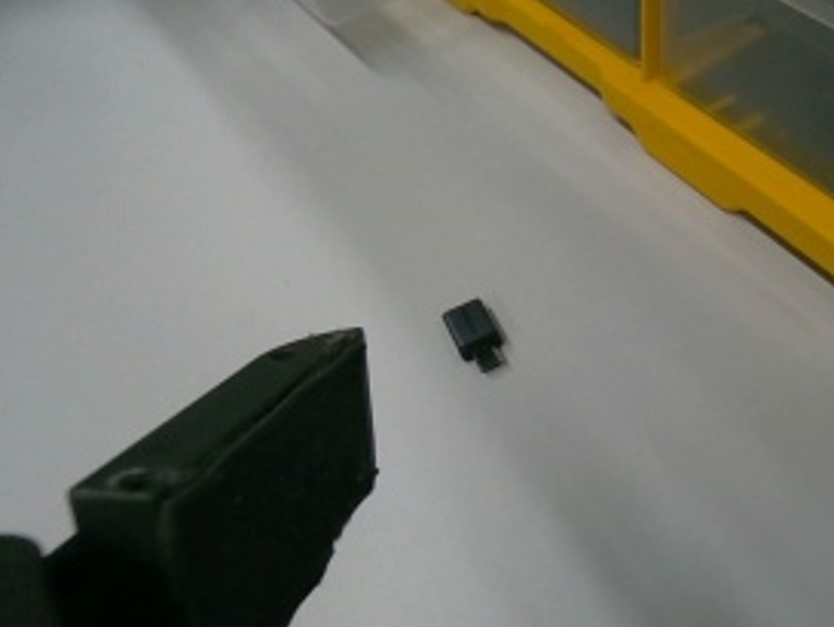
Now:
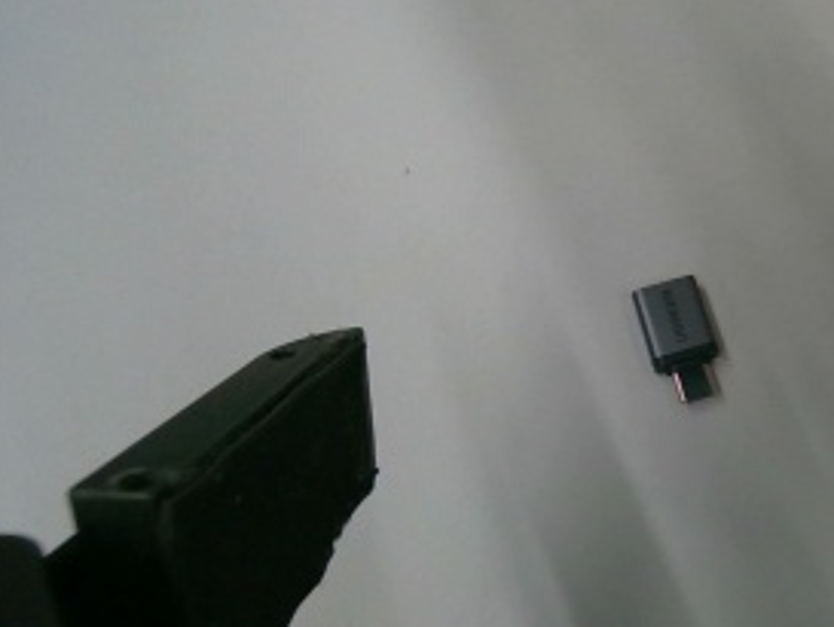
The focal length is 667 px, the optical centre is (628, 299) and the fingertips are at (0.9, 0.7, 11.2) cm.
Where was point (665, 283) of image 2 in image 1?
[461, 306]
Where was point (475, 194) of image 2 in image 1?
[331, 286]
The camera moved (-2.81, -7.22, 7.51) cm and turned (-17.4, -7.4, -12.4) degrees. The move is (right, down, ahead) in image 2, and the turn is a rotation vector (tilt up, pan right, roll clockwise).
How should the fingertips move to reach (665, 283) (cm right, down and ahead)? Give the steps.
Match in image 1: (461, 306)
Lens distortion: small
Without the rotation = (461, 306) rotated by (17.4, 7.4, 12.4) degrees = (569, 73)
Parallax in y = 73 - 283 = -210 px
Pixels from centre = 73 - 299 = -226 px
Depth = (focal length * move down - pixels from centre * move ahead) / parallax = (667 * (-7.22) - (-226) * 7.51) / (-210) = (-4815.74 - (-1697.26)) / (-210) = -3118.48 / (-210) = 14.8 cm
Right of the camera = (x - centre x) * depth / focal length = (665 - 628) * 14.8 / 667 = 0.8 cm
Down from the camera = (y - centre y) * depth / focal length = (283 - 299) * 14.8 / 667 = -0.4 cm
Offset = (right, down, depth) - fingertips = (0.8, -0.4, 14.8) - (0.9, 0.7, 11.2) = (-0.1, -1.1, 3.6) cm
Would closing now pinch that exact spot? no
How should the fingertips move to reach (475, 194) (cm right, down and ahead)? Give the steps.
Match in image 1: (331, 286)
Lens distortion: small
Without the rotation = (331, 286) rotated by (17.4, 7.4, 12.4) degrees = (445, 25)
Parallax in y = 25 - 194 = -169 px
Pixels from centre = 25 - 299 = -274 px
Depth = (focal length * move down - pixels from centre * move ahead) / parallax = (667 * (-7.22) - (-274) * 7.51) / (-169) = (-4815.74 - (-2057.74)) / (-169) = -2758 / (-169) = 16.3 cm
Right of the camera = (x - centre x) * depth / focal length = (475 - 628) * 16.3 / 667 = -3.7 cm
Down from the camera = (y - centre y) * depth / focal length = (194 - 299) * 16.3 / 667 = -2.6 cm
Offset = (right, down, depth) - fingertips = (-3.7, -2.6, 16.3) - (0.9, 0.7, 11.2) = (-4.6, -3.3, 5.1) cm
Would closing now pinch that exact spot? no
